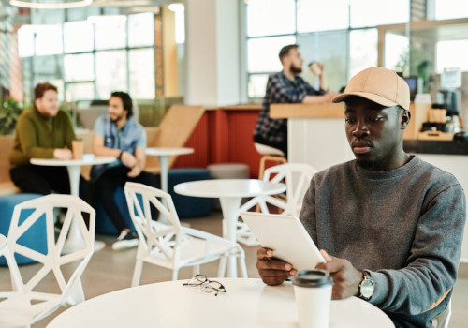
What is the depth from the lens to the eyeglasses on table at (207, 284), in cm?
181.2
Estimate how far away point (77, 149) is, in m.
5.629
